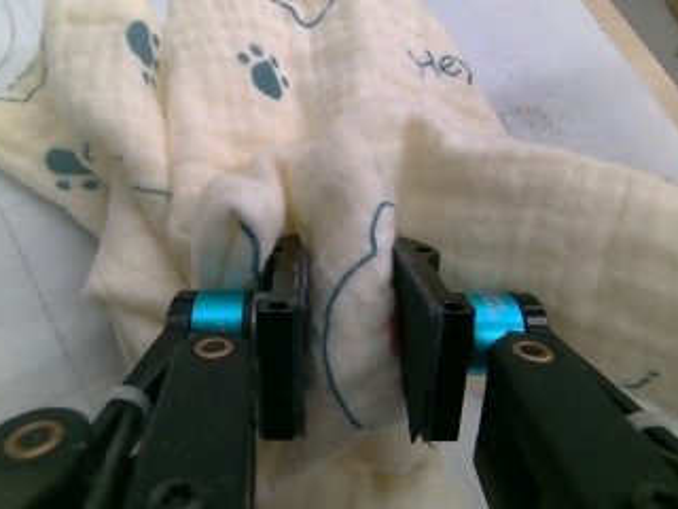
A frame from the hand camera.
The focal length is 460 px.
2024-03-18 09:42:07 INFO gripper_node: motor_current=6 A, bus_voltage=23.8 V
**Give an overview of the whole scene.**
A crumpled cream cloth with dark blue-green prints is spread over a whitish surface. In the foreground, two black gripper jaws with shiny blue fittings sit on either side of a raised fold of the fabric. A light wood-coloured edge is visible in the top right corner.

**Distance, the cloth at pixel 488,200 to pixel 20,365?**
10.8 centimeters

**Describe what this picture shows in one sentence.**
A black two-jawed gripper with bright blue parts is positioned around a fold of cream-coloured printed cloth lying on a pale surface.

**Depth of pixel 206,104 from the viewer?**
9.4 centimeters

**So how far away from us is pixel 92,310 in this picture?**
10.7 centimeters

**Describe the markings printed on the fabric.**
It has dark blue-green paw prints, curved outlines and the word "Hey".

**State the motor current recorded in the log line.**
6 A

